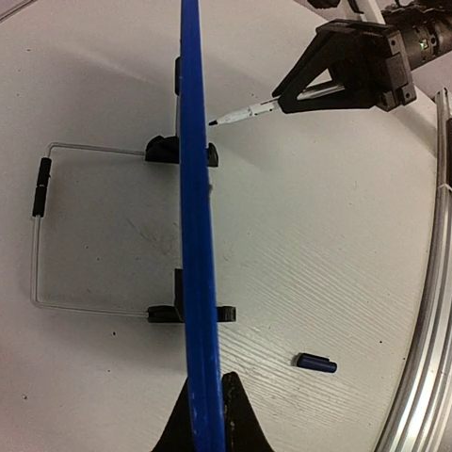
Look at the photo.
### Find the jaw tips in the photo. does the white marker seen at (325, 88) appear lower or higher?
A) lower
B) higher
B)

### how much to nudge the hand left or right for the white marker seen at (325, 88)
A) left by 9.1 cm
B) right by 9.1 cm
B)

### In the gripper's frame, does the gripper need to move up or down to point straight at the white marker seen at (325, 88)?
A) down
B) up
B)

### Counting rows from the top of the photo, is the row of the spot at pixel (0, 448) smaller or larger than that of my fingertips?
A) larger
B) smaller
A)

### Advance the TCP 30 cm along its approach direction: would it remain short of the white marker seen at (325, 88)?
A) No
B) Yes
A)

